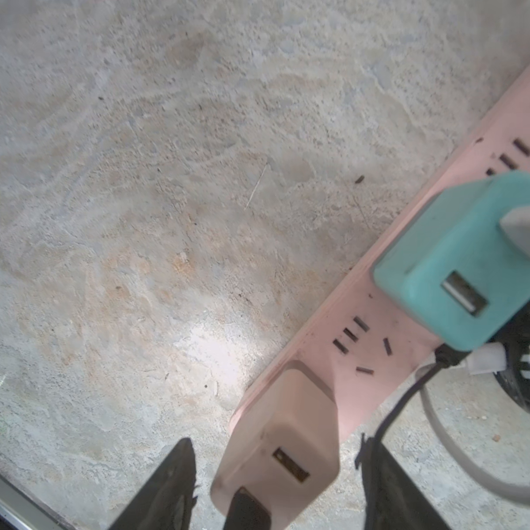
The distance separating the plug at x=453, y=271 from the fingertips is 0.072 meters.
